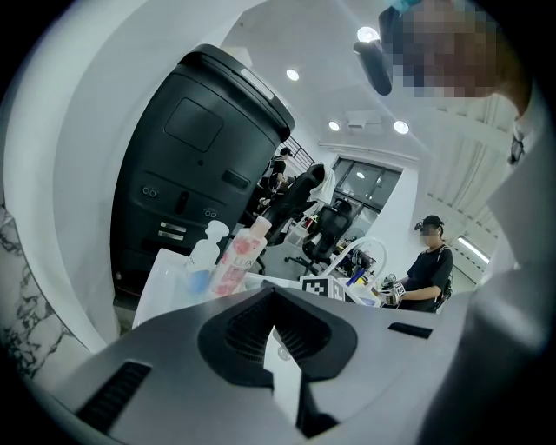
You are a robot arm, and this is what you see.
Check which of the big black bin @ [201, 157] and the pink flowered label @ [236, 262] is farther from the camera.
the big black bin
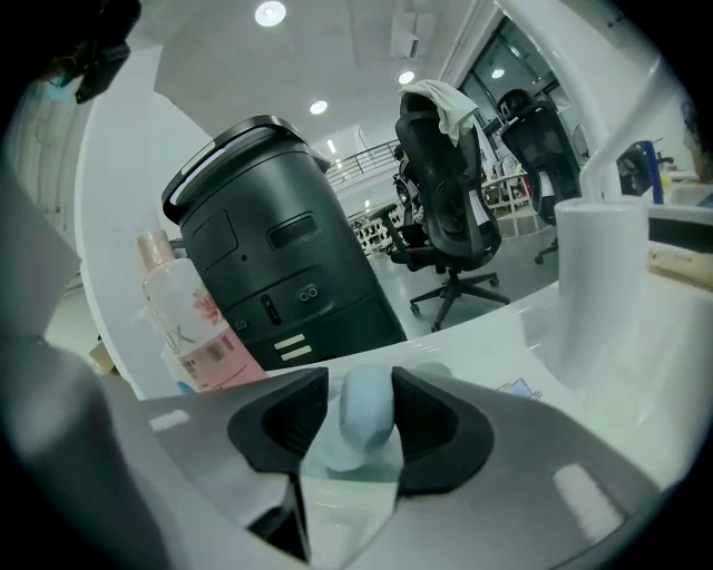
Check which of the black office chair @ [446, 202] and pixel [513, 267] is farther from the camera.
pixel [513, 267]
